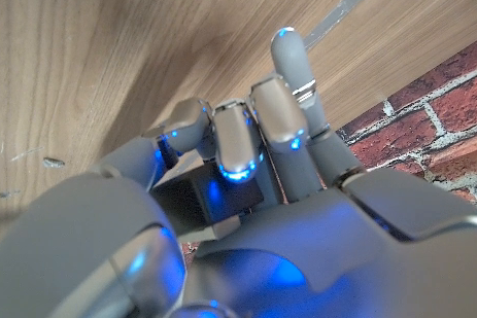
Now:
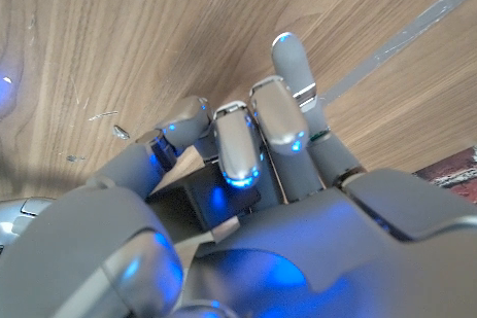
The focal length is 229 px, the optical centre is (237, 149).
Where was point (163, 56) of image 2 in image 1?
[78, 92]
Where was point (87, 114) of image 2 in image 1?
[7, 156]
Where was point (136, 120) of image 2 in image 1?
[67, 149]
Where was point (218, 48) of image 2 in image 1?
[138, 75]
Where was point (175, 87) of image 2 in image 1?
[102, 114]
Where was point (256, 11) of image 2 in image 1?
[168, 40]
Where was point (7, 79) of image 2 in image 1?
out of view
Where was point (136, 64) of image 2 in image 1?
[49, 104]
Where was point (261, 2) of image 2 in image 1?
[171, 31]
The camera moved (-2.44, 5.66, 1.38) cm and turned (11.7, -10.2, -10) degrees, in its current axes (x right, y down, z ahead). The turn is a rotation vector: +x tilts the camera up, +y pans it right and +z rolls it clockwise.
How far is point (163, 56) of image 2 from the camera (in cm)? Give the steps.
Same point in image 1: (78, 92)
Lens distortion: small, but non-square pixels can throw off triangulation
Estimated depth ≈ 20.9 cm
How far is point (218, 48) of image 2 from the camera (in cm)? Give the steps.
Same point in image 1: (138, 75)
Lens distortion: small, but non-square pixels can throw off triangulation
Estimated depth ≈ 20.7 cm
